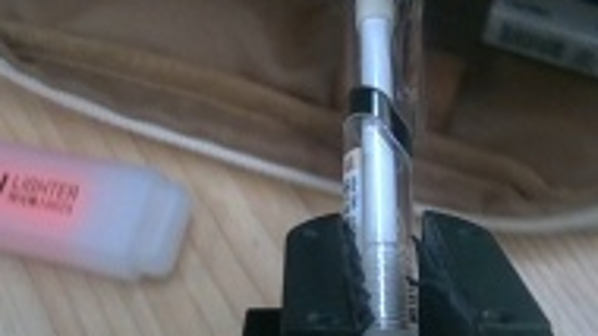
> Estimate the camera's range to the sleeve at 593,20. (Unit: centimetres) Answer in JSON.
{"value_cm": 14.7}
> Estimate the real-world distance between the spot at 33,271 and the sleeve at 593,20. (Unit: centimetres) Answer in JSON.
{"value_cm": 13.7}
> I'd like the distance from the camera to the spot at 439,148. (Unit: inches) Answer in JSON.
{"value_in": 5.8}
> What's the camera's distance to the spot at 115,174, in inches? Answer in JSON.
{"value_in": 6.0}
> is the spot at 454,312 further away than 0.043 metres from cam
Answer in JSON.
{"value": true}
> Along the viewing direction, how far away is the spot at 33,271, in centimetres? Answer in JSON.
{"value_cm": 15.9}
